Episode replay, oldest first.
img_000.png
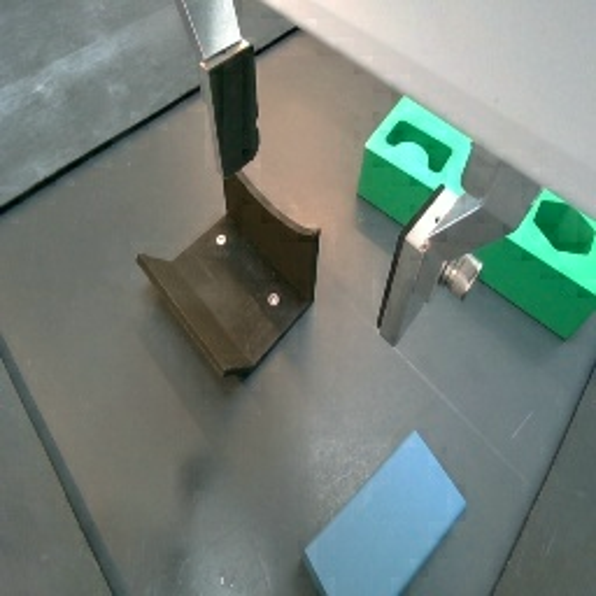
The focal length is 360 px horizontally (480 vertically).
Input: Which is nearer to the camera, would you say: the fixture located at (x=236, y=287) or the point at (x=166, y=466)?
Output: The point at (x=166, y=466).
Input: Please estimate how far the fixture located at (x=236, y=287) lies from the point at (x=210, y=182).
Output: 12.2 centimeters.
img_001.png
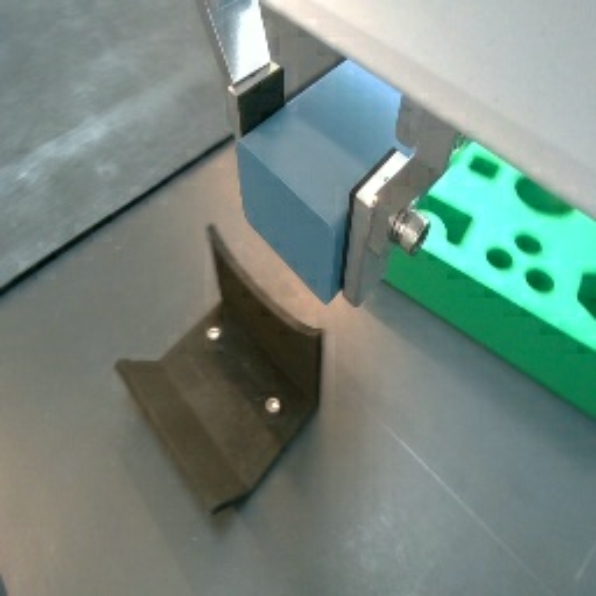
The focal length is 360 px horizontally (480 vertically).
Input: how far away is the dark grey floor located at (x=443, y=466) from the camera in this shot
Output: 26.7 centimeters.
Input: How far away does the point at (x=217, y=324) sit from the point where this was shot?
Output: 32.8 centimeters.
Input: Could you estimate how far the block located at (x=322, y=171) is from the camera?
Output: 12.6 centimeters.
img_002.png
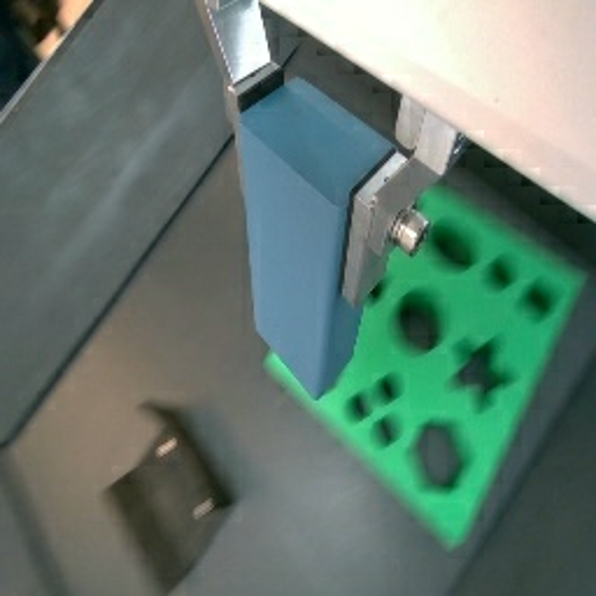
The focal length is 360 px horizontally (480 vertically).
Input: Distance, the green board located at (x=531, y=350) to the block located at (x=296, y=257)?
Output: 31.3 centimeters.
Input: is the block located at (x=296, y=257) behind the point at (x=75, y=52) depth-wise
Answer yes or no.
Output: No.
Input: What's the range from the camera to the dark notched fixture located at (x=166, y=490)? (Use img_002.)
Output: 44.6 centimeters.
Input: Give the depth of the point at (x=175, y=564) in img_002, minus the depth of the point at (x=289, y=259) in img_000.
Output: 8.8 centimeters.
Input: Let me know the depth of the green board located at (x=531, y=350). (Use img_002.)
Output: 34.9 centimeters.
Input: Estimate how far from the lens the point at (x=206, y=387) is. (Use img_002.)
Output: 47.2 centimeters.
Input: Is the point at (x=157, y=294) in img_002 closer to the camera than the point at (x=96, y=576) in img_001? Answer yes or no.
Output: No.
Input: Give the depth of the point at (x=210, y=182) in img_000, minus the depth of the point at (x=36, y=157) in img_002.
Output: -6.2 centimeters.
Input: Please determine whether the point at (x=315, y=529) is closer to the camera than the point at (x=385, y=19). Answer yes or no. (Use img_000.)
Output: No.
